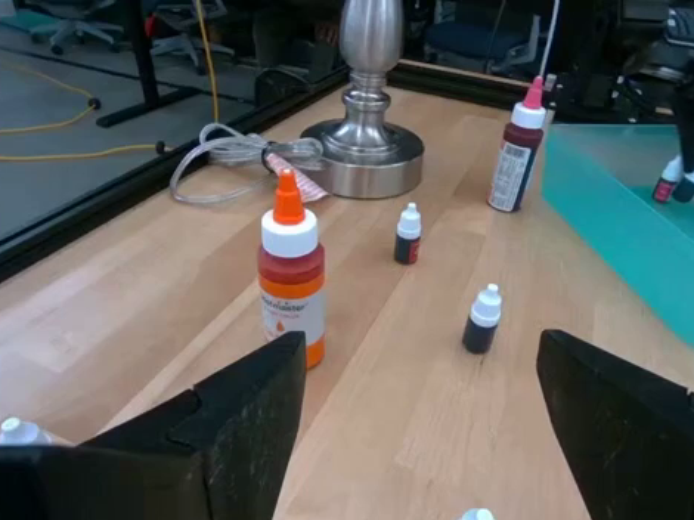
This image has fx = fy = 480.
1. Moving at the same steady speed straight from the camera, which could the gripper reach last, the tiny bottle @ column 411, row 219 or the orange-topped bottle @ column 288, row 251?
The tiny bottle.
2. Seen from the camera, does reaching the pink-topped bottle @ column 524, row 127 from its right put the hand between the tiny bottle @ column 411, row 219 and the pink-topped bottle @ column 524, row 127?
No.
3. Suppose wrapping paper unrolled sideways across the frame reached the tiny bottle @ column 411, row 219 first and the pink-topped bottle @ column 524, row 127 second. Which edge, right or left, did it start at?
Left.
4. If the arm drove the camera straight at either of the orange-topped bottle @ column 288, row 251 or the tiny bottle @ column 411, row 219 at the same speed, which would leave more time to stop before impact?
The tiny bottle.
